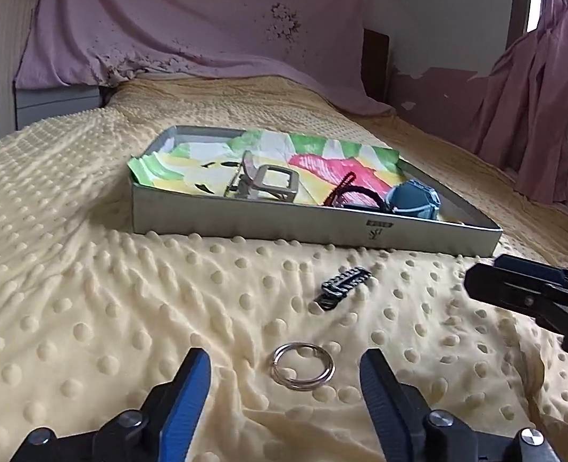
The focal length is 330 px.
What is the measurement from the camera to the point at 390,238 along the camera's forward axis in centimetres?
25.5

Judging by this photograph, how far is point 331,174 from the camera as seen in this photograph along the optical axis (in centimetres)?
42.9

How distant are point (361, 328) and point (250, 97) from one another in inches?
42.84

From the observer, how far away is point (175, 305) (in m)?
0.16

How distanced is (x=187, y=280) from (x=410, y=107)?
5.828 feet

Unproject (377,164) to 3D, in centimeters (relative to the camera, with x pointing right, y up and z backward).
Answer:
(14.1, 10.4, -47.9)

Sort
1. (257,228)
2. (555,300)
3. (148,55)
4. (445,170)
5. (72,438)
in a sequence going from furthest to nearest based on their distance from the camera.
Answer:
(148,55), (445,170), (257,228), (555,300), (72,438)

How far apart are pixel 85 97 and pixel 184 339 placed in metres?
1.38

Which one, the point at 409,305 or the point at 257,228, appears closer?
the point at 409,305

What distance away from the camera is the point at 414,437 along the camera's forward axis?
0.202 feet

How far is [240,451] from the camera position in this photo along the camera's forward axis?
0.343ft

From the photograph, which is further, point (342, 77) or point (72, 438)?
point (342, 77)

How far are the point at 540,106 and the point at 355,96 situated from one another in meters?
0.96

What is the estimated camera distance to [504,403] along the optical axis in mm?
123

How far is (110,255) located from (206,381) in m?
0.12

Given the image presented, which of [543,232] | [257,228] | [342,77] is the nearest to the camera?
[257,228]

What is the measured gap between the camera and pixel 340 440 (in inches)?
4.35

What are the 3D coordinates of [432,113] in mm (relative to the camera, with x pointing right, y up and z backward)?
(734, 608, -1457)

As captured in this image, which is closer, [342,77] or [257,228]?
[257,228]

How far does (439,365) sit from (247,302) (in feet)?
0.37

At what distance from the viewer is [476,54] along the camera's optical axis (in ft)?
3.65

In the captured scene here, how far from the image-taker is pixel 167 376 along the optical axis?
12.7 centimetres

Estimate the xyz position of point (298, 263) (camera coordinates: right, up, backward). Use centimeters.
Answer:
(0.9, -2.1, -21.6)
